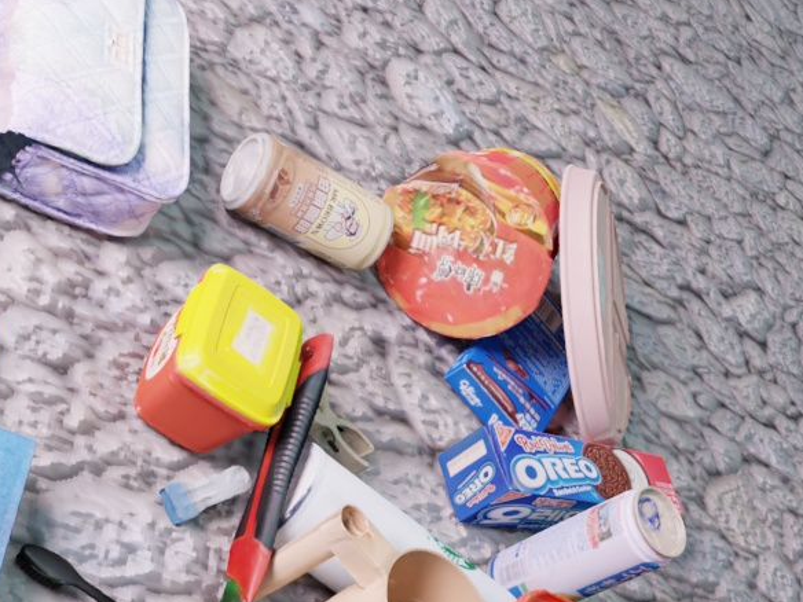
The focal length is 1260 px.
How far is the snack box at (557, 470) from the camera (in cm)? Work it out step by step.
Edge pixels: (440, 470), (675, 493)
Real size: about 17.6 cm
Size in pixels = sqrt((675 - 440)^2 + (493 - 470)^2) = 236 px
Depth = focal length * real size / size in pixels = 1260 * 17.6 / 236 = 94.0 cm
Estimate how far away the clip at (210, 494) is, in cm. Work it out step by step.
Edge pixels: (164, 509), (246, 470)
Real size: about 5.4 cm
Size in pixels = sqrt((246 - 164)^2 + (509 - 470)^2) = 91 px
Depth = focal length * real size / size in pixels = 1260 * 5.4 / 91 = 74.8 cm
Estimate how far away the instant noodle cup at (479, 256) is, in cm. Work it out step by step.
Edge pixels: (465, 151), (465, 340)
Real size: about 14.3 cm
Size in pixels = 340 - 151 = 189 px
Depth = focal length * real size / size in pixels = 1260 * 14.3 / 189 = 95.3 cm
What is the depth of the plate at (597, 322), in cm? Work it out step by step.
Edge pixels: (579, 166), (606, 443)
Real size: about 21.9 cm
Size in pixels = sqrt((606 - 579)^2 + (443 - 166)^2) = 278 px
Depth = focal length * real size / size in pixels = 1260 * 21.9 / 278 = 99.3 cm
